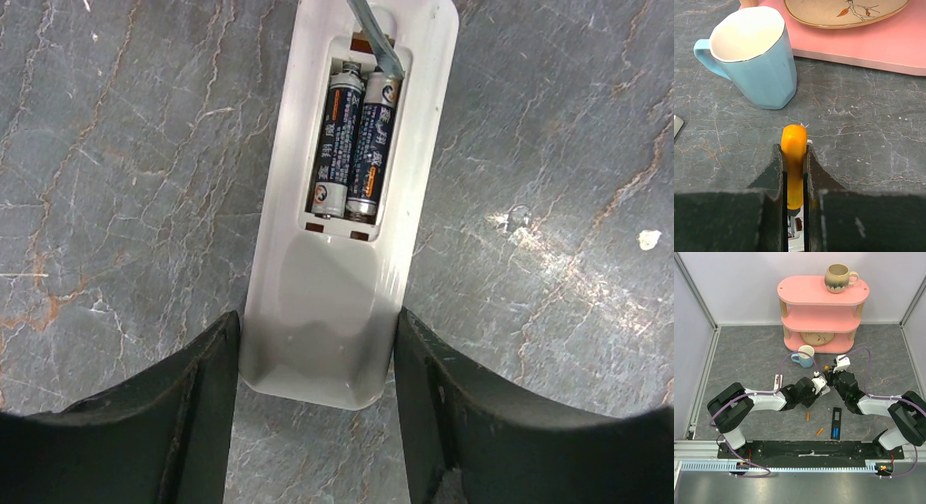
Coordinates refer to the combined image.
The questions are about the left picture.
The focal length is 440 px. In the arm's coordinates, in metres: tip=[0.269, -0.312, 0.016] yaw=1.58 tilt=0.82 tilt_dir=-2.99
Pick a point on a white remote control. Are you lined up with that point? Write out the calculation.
White remote control: pixel (340, 222)
Going straight down, the gripper lands at: (317, 324)
Offset right in the picture ≈ 0.009 m
Offset up in the picture ≈ 0.034 m
Picture right, in the arm's axes = (cos(yaw), sin(yaw)) = (cos(1.58), sin(1.58)) = (-0.009, 1.000)
Picture up, in the arm's axes = (-sin(yaw), cos(yaw)) = (-1.000, -0.009)
Move = offset right × picture right + offset up × picture up = 0.009 × (-0.009, 1.000) + 0.034 × (-1.000, -0.009) = (-0.034, 0.009) m
Goal = tip + move = (0.269, -0.312) + (-0.034, 0.009) = (0.235, -0.303) m
Length of the move = √((-0.034)² + 0.009²) = 0.035 m
Lined up (within 0.02 m)? 0.035 ≥ 0.02, so no
